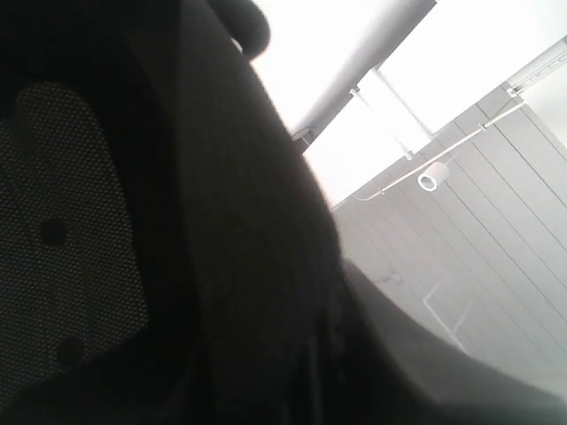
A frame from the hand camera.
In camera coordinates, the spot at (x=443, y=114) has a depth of 2.58 metres.
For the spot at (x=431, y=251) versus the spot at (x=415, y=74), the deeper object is the spot at (x=431, y=251).
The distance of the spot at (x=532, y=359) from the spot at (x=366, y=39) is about 3.24 metres.
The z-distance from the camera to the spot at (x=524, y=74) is 2.33 metres.
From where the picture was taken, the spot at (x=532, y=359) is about 3.92 metres away.
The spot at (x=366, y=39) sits 2.59 metres from the camera.
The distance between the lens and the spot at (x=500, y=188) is 3.42 metres.
